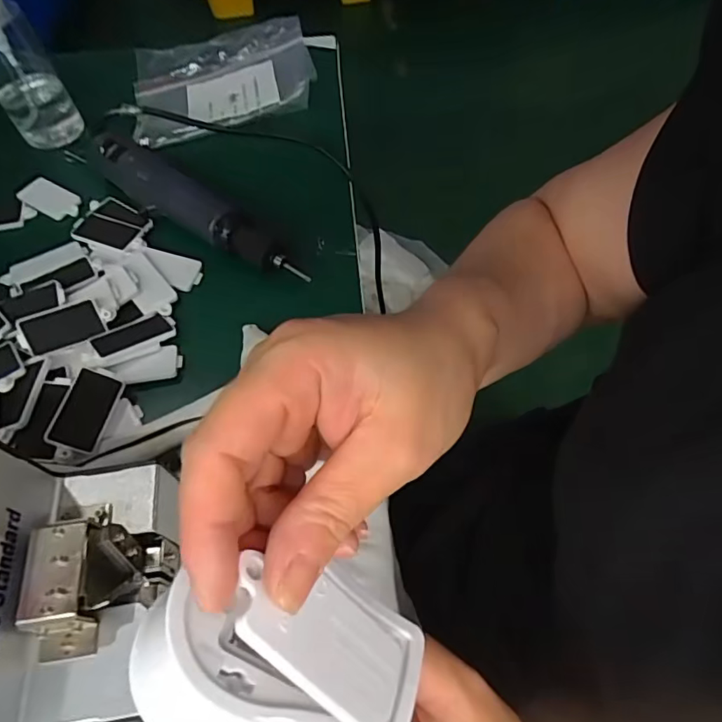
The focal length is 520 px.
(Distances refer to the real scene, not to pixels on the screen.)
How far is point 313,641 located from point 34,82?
0.626 meters

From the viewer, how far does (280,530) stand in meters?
0.155

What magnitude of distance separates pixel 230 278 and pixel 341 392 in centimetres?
33.7

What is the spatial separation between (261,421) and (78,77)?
0.748m

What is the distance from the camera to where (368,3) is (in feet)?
7.213

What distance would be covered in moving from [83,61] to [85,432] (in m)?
0.542

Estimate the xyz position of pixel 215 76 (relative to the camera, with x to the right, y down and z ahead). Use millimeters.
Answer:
(-160, -315, 611)

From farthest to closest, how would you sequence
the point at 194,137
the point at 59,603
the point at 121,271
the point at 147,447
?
the point at 194,137 → the point at 121,271 → the point at 147,447 → the point at 59,603

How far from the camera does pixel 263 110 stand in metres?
0.560

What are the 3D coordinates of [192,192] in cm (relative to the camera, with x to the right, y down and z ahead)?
(-14.9, -14.9, 48.4)

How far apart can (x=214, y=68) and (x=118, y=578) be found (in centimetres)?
56.4

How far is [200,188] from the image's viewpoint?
0.491m

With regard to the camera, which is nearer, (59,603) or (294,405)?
(294,405)

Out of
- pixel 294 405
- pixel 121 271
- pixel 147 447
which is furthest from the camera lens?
pixel 121 271

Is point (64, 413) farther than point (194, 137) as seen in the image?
No

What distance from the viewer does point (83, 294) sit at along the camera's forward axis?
435 millimetres

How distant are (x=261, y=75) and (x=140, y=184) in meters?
0.198

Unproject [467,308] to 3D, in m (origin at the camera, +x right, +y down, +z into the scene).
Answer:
(0.045, -0.022, 0.215)

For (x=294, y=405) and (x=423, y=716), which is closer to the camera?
(x=294, y=405)

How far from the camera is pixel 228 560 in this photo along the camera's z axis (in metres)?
0.145

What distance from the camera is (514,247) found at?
294 mm

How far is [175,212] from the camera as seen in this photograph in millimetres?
486

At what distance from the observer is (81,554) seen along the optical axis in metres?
0.250
